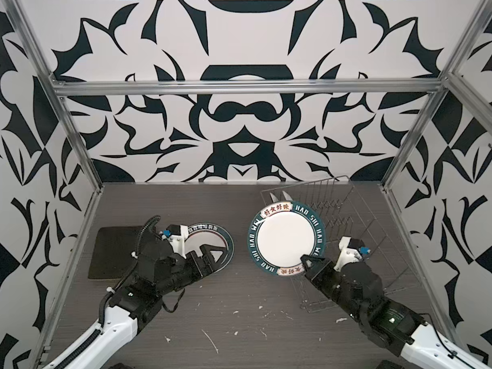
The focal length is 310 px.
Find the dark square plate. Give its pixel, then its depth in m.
(104, 238), 1.049 m
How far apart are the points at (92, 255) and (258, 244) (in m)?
0.563
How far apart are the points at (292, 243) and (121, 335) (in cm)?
47.0
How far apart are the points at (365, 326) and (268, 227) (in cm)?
34.8
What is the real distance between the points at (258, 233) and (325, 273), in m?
0.216
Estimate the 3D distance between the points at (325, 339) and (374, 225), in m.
0.391
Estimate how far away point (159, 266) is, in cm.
58.5
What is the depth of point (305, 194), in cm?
111.7
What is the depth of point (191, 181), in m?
1.294
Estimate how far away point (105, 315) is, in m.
0.544
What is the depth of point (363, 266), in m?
0.576
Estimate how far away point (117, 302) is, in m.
0.573
